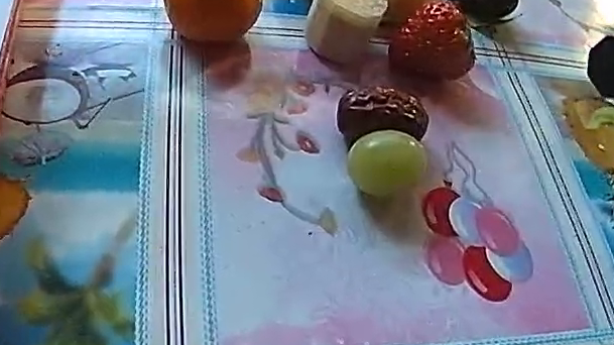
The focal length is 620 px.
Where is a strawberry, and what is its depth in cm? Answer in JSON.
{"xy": [434, 39], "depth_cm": 22.4}
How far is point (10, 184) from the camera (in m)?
0.18
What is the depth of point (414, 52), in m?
0.23
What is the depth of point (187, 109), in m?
0.21
